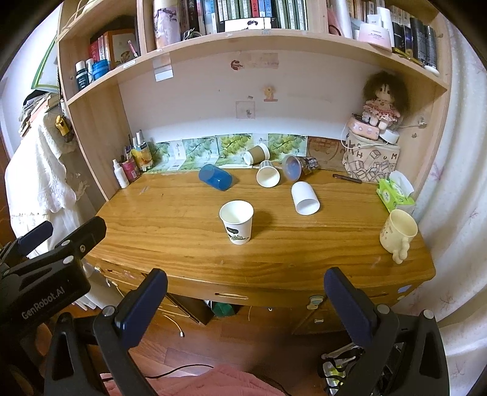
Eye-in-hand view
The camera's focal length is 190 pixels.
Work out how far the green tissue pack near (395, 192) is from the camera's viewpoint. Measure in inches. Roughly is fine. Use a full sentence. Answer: Seen from the camera, the green tissue pack near (395, 192) lies at a depth of 17 in.
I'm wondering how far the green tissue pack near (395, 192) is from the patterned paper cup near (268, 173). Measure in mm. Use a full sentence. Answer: As the crow flies, the patterned paper cup near (268, 173) to the green tissue pack near (395, 192) is 418 mm.
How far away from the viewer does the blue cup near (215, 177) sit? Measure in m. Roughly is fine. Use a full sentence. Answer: The camera is separated from the blue cup near (215, 177) by 0.57 m.
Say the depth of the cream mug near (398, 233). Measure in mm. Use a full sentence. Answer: From the viewpoint of this photo, the cream mug near (398, 233) is 326 mm away.
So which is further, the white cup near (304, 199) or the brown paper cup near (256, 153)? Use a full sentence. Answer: Given the white cup near (304, 199) and the brown paper cup near (256, 153), the farther one from the lens is the brown paper cup.
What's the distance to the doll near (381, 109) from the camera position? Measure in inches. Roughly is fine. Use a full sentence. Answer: Seen from the camera, the doll near (381, 109) lies at a depth of 17 in.
